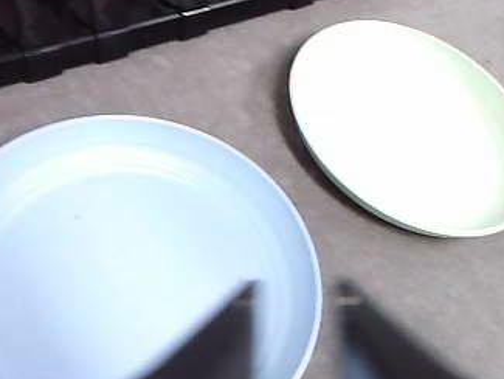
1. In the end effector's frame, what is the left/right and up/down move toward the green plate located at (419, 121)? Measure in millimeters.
right by 95; down by 90
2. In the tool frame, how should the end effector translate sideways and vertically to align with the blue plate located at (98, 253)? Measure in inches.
left by 4.3; down by 4.4
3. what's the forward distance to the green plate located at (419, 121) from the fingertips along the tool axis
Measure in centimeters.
40.6
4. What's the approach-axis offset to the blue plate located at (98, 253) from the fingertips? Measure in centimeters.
22.9
